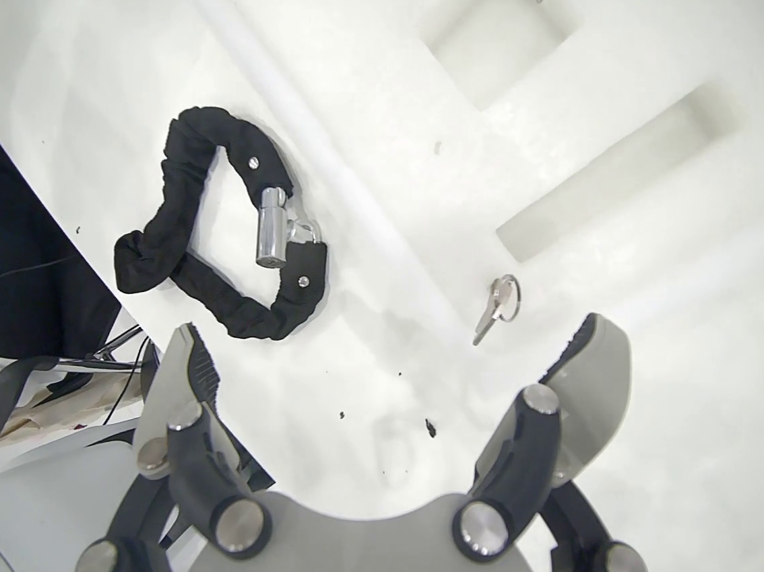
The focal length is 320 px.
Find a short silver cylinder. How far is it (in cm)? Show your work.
Location: (271, 215)
Endpoints: (270, 268), (275, 188)
Span in the image = sqrt((275 - 270)^2 + (268 - 188)^2) = 80 px
Real span: about 5.3 cm
Distance from the camera = focal length * real span / span in the image = 320 * 5.3 / 80 = 21.2 cm
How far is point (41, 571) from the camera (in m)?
0.261
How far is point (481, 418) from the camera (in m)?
0.226
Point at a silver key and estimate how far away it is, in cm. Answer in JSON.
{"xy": [502, 287], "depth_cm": 16.1}
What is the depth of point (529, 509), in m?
0.064
